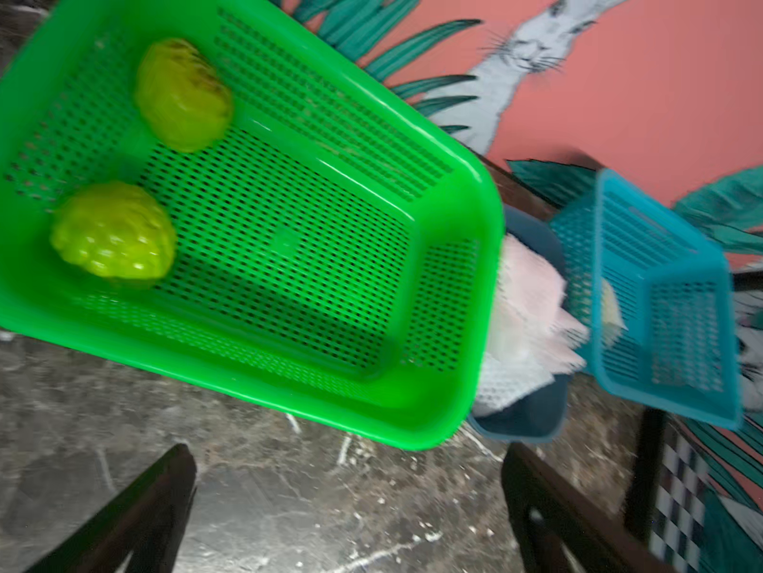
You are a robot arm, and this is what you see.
<question>How far would my fingertips travel in a straight line to get to the marble, in millimeters? Tell me briefly.</question>
<answer>My estimate: 275 mm.</answer>
<question>How far would my fingertips travel in a straight line to get to the fruit seen at <183, 100>, in millimeters? Tell me briefly.</question>
<answer>My estimate: 256 mm.</answer>
